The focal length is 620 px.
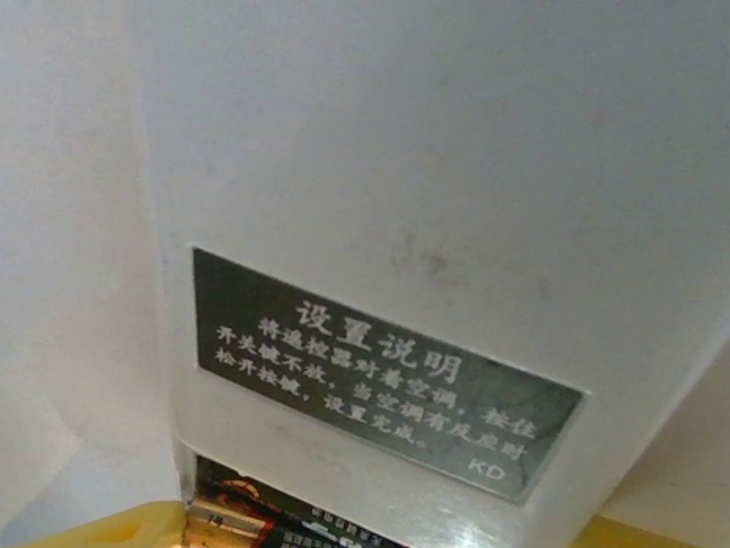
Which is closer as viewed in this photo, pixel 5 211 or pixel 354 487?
pixel 354 487

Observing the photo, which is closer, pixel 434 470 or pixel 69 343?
pixel 434 470

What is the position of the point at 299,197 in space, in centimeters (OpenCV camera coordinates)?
(-0.6, -0.6, 5.2)

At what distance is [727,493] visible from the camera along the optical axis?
0.073m

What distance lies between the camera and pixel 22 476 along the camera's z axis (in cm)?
14.1

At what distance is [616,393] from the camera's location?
0.051 meters

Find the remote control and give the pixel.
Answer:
[487,173]

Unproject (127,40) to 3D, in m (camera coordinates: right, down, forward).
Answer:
(-0.027, -0.026, 0.071)

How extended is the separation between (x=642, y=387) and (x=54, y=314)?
9.2 cm

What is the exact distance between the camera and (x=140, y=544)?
0.074 m

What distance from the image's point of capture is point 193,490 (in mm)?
87

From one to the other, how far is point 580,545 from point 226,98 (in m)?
0.066

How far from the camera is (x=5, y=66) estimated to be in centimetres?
7.9

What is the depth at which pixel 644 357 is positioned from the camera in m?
0.048

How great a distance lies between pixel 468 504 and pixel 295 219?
0.036 m

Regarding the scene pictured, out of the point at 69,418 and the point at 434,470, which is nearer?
the point at 434,470

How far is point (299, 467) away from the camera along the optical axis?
71 mm
